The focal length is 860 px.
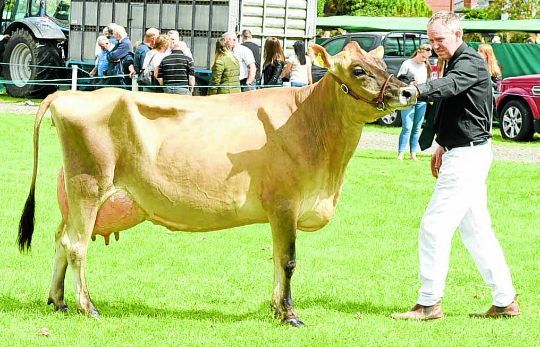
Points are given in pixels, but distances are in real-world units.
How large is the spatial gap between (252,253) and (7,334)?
328 centimetres

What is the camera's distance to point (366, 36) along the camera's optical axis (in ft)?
73.3

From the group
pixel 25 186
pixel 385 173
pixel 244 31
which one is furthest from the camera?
pixel 244 31

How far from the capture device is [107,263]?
26.7 feet

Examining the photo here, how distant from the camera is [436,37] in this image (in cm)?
643

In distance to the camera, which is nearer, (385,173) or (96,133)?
(96,133)

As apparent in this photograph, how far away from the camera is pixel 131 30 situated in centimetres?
2316

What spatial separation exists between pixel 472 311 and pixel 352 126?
1.91 m

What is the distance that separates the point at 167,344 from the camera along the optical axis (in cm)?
589

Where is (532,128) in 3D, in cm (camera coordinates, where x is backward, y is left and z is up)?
(-1925, -585, 100)

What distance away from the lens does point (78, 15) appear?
24.0 meters

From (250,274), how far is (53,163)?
7.13 metres

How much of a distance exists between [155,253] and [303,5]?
15151mm

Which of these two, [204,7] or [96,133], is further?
[204,7]

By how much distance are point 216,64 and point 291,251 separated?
996cm

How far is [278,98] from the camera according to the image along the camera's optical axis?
257 inches

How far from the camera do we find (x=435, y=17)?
6.43m

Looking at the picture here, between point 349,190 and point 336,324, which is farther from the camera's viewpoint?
point 349,190

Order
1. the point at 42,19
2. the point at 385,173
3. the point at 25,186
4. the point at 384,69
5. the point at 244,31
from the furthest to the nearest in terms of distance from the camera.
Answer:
the point at 42,19 > the point at 244,31 > the point at 385,173 > the point at 25,186 > the point at 384,69

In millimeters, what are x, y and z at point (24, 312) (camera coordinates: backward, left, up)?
(-6469, 1840, -1040)

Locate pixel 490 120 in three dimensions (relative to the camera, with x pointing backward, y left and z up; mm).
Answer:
(-6551, -1674, 401)

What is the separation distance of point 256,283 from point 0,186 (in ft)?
18.4

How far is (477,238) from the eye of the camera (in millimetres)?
6660
